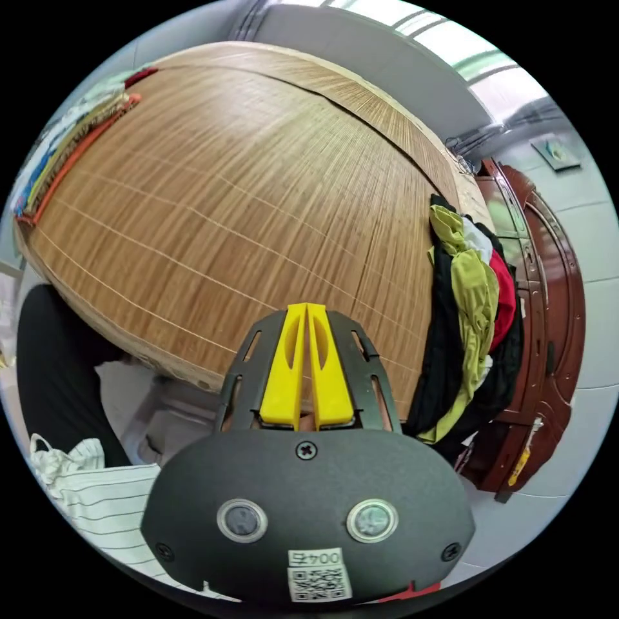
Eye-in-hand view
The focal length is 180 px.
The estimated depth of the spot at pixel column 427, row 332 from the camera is 380 mm.
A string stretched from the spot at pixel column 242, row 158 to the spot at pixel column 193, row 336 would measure 301 mm.
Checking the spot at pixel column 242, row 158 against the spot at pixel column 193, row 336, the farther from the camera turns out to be the spot at pixel column 242, row 158.
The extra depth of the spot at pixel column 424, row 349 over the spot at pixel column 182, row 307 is 181 mm.
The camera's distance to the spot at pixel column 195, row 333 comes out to 195 mm.
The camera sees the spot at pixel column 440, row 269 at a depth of 385 mm.
